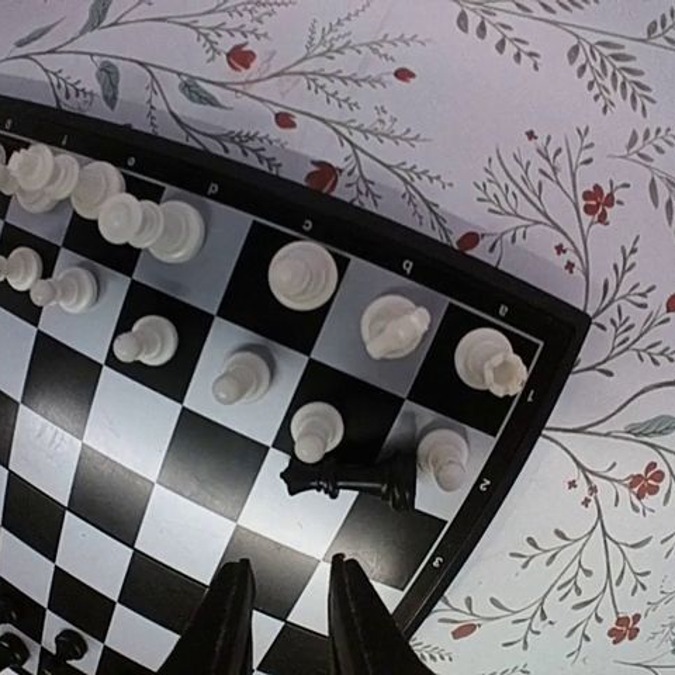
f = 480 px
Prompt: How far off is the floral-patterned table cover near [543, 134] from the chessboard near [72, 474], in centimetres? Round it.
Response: 21 cm

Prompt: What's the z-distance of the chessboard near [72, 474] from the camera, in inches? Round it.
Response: 6 in

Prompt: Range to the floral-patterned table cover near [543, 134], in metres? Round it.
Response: 0.14 m

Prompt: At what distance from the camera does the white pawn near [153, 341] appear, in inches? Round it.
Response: 6 in

